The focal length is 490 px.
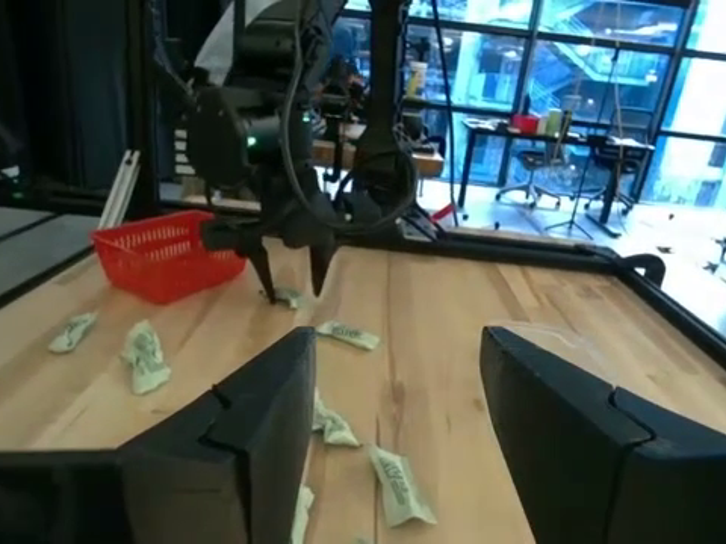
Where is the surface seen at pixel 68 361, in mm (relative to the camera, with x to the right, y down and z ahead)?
(-238, 73, 396)

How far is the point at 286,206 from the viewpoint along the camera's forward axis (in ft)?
1.472

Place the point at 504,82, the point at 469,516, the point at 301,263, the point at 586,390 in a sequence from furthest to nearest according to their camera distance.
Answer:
the point at 504,82
the point at 301,263
the point at 469,516
the point at 586,390

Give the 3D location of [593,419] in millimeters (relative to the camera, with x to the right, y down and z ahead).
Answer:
(31, 20, 66)

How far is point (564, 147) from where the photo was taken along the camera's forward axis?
4.193 meters

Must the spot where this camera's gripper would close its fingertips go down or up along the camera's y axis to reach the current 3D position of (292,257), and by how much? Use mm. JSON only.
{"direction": "up", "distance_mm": 38}

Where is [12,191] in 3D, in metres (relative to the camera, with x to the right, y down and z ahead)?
(-0.533, -0.123, 0.744)

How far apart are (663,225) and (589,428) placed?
4842 millimetres

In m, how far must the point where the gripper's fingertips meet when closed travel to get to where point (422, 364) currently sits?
0.352

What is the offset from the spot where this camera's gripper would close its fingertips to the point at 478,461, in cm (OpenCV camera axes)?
(7.0, 11.3, 23.2)

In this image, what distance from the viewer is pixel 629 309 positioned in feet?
2.056

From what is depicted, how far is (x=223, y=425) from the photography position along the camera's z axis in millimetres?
64

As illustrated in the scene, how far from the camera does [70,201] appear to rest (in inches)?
29.50

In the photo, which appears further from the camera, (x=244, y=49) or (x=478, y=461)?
(x=244, y=49)

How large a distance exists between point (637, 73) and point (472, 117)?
133.9cm

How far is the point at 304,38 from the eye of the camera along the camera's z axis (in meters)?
0.416

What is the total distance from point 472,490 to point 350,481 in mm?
79

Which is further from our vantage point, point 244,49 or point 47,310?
point 47,310

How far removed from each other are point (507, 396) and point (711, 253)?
4429mm

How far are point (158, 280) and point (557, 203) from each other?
4464 millimetres

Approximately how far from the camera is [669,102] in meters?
3.989

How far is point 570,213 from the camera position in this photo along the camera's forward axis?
174.59 inches

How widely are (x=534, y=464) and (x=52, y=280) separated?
22.51 inches

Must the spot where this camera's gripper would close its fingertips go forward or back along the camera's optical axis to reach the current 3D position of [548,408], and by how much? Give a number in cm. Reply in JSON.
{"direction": "back", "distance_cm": 3.2}

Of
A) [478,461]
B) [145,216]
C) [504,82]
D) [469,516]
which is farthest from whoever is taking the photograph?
[504,82]

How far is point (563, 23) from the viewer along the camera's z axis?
3880mm

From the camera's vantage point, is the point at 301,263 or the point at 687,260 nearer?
the point at 301,263
